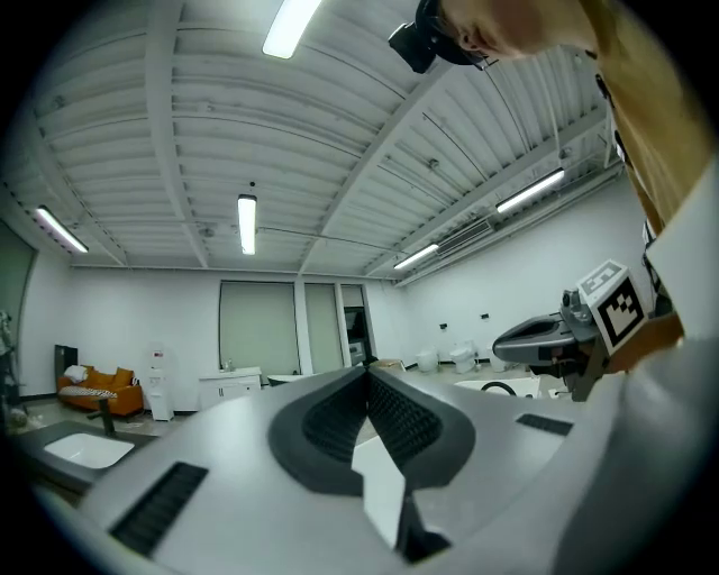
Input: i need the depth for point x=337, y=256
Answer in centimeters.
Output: I'd say 352.6 cm.
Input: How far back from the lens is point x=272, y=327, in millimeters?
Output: Estimated at 3143 mm.
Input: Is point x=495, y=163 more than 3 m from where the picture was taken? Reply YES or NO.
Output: NO
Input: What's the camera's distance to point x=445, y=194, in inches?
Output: Its depth is about 86.5 in.
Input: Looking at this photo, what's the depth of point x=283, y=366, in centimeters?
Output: 302.0 cm from the camera.
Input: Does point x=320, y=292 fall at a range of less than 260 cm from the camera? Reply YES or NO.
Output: NO
